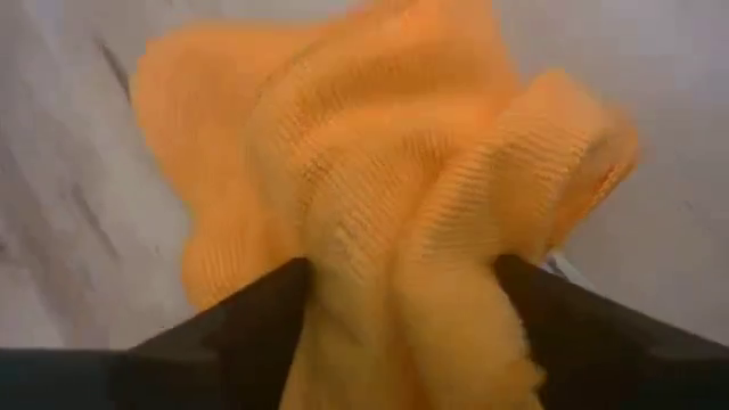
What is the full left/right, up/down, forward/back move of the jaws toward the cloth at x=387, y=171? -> 0.5 centimeters to the left, then 3.0 centimeters up, then 0.1 centimeters forward
